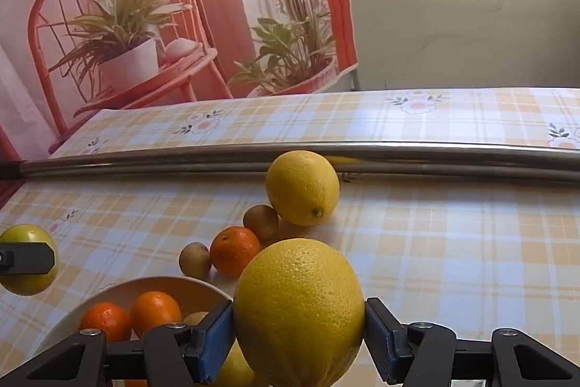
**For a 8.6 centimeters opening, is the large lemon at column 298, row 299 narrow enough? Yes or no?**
yes

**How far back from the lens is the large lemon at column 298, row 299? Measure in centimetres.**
11.4 centimeters

